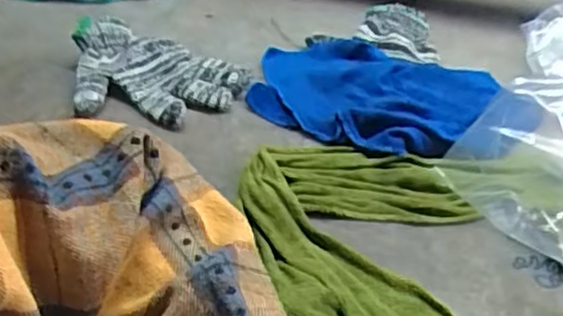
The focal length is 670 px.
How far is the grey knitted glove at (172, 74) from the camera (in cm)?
67.5
